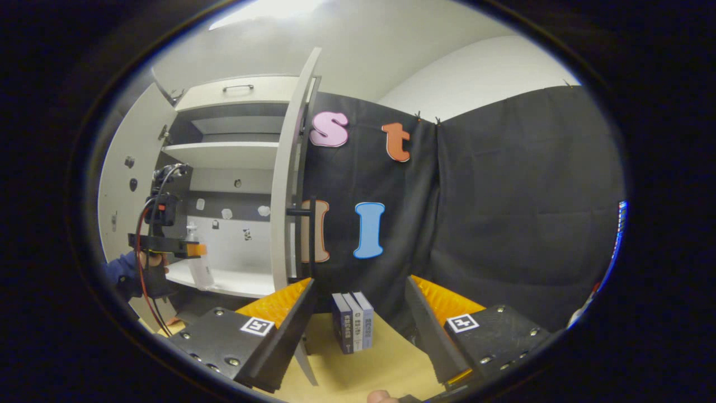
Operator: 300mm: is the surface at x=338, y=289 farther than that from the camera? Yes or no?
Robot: yes
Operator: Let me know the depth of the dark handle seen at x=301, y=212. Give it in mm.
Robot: 225mm
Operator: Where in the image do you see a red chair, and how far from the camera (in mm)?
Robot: no red chair in view
